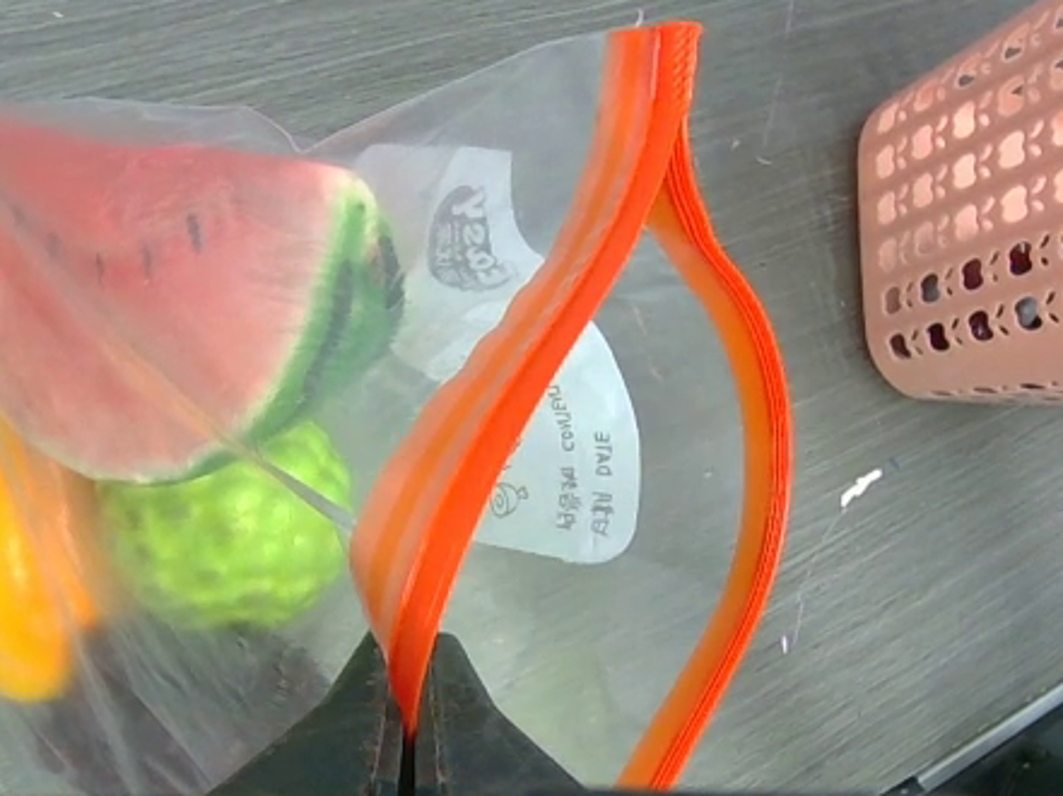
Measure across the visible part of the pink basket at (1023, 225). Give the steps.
True span ≈ 15.6 cm
Opposite edges: (1024, 15), (1024, 401)
Apparent span = 401 − 15 = 386 px
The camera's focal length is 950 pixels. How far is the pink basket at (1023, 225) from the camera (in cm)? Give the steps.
Distance = focal length × true span ÷ apparent span = 950 × 15.6 ÷ 386 = 38.4 cm
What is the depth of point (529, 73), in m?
0.403
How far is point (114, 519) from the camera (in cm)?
27.2
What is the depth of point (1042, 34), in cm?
36.4
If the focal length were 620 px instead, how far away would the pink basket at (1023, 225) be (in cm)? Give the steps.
Distance = focal length × true span ÷ apparent span = 620 × 15.6 ÷ 386 = 25.1 cm
